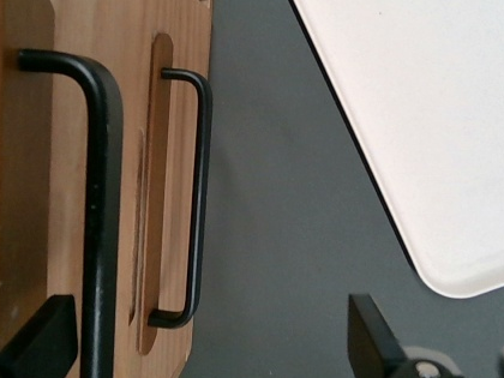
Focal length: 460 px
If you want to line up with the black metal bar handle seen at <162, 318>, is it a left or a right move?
left
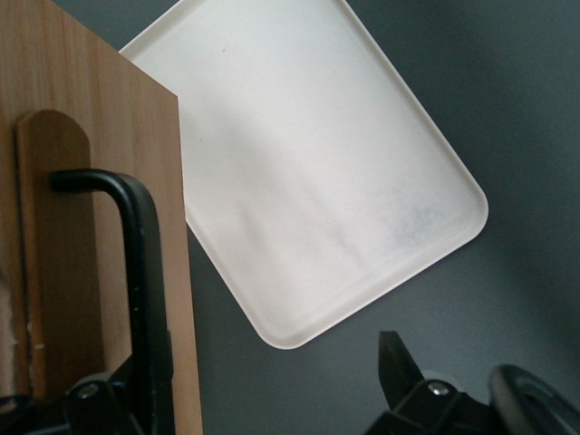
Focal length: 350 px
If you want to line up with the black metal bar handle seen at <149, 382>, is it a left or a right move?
left
